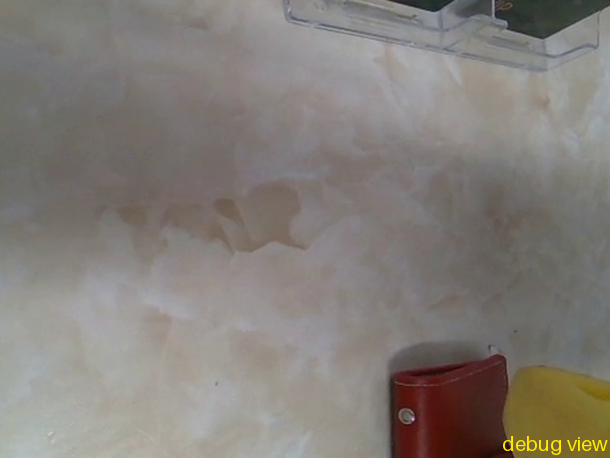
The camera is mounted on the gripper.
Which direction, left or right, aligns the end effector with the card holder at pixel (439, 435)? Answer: Right
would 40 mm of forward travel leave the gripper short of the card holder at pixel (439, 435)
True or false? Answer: True
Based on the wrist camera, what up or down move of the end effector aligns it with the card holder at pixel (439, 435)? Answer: 117 mm down
